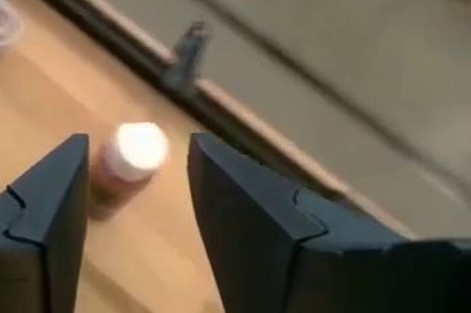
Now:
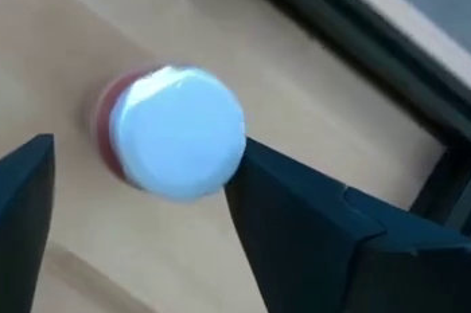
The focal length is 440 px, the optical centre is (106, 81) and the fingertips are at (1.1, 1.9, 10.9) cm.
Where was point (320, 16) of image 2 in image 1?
[206, 114]
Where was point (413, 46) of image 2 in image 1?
[257, 131]
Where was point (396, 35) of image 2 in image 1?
[247, 125]
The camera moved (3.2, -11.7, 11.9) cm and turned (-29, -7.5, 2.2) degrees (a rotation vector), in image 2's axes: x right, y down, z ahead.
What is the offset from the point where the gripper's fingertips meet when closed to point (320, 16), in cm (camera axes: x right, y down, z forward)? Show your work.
In image 1: (206, 114)
Lens distortion: small
With the camera's turn undone = (206, 114) rotated by (29, 7.5, -2.2) degrees = (281, -132)
Shift in y = -132 − 16 = -148 px
Pixels from centre = -132 − 81 = -213 px
Depth = (focal length × move down − pixels from centre × move ahead) ÷ shift = (440 × (-11.7) − (-213) × 11.9) ÷ (-148) = (-5148 − (-2534.7)) ÷ (-148) = -2613.3 ÷ (-148) = 17.7 cm
Right of the camera = (x − centre x) × depth ÷ focal length = (320 − 106) × 17.7 ÷ 440 = 8.6 cm
Down from the camera = (y − centre y) × depth ÷ focal length = (16 − 81) × 17.7 ÷ 440 = -2.6 cm
Offset = (right, down, depth) − fingertips = (8.6, -2.6, 17.7) − (1.1, 1.9, 10.9) = (7.5, -4.5, 6.8) cm
Would the fingertips close on that exact spot? no
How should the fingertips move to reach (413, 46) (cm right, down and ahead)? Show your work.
In image 1: (257, 131)
Lens distortion: small
With the camera's turn undone = (257, 131) rotated by (29, 7.5, -2.2) degrees = (339, -114)
Shift in y = -114 − 46 = -160 px
Pixels from centre = -114 − 81 = -195 px
Depth = (focal length × move down − pixels from centre × move ahead) ÷ shift = (440 × (-11.7) − (-195) × 11.9) ÷ (-160) = (-5148 − (-2320.5)) ÷ (-160) = -2827.5 ÷ (-160) = 17.7 cm
Right of the camera ≈ 12.5 cm
Down from the camera ≈ -1.4 cm
Offset = (right, down, depth) − fingertips = (12.5, -1.4, 17.7) − (1.1, 1.9, 10.9) = (11.4, -3.3, 6.8) cm
Would the fingertips close on that exact spot? no
